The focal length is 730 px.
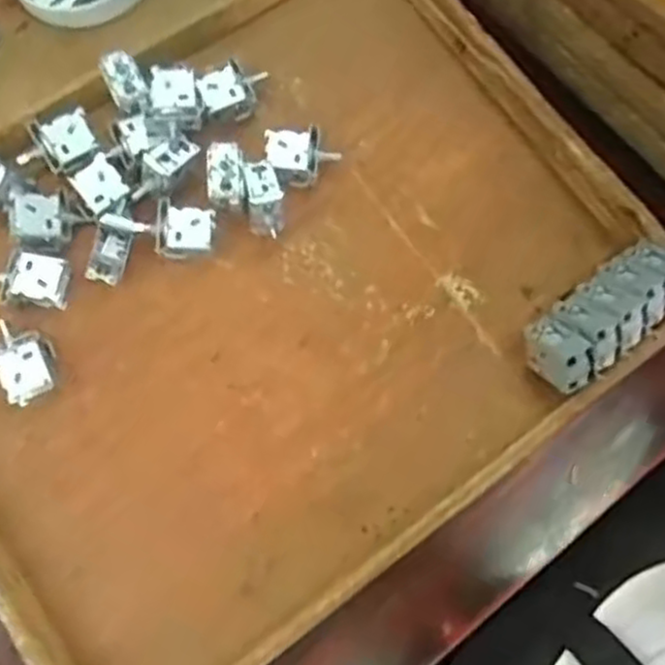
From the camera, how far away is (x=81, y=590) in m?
0.470

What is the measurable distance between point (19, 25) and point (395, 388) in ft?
1.392

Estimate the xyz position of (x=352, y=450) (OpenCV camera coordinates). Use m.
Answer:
(0.013, 0.081, 0.502)

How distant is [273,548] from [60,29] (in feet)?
1.452

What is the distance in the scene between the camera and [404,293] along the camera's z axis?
0.535 metres

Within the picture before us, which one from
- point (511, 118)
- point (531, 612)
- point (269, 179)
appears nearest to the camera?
point (531, 612)

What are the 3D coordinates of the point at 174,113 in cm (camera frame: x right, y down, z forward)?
(-11.1, -15.3, 50.2)

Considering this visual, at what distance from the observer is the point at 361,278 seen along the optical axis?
1.747 ft

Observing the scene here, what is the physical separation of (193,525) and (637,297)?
1.096 feet

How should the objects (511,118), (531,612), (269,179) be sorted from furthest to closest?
(511,118), (269,179), (531,612)

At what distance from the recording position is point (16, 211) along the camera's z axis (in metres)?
0.480

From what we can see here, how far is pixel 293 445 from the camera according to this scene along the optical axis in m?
0.498

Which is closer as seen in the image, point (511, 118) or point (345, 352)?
point (345, 352)

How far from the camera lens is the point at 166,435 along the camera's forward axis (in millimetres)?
494

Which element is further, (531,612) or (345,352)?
(345,352)

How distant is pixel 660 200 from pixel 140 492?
18.19 inches

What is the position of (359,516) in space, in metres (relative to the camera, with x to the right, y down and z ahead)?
(0.017, 0.122, 0.490)

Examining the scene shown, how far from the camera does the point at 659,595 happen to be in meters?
0.409

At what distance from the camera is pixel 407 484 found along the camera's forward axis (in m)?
0.499

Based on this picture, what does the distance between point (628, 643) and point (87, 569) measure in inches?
12.81

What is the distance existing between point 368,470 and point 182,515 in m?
0.130

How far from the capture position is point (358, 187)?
21.57 inches

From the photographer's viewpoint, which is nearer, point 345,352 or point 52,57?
point 345,352
